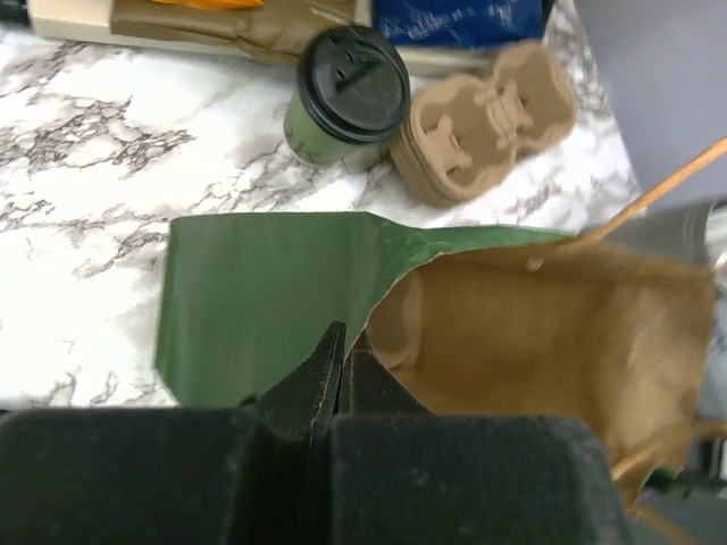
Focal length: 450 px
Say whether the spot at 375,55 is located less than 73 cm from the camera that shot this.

Yep

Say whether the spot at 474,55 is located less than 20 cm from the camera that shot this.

Nope

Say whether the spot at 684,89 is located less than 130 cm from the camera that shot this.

Yep

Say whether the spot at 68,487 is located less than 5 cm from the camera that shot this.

Yep

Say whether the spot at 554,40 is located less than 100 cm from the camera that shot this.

Yep

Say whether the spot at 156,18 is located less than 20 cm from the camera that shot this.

Nope

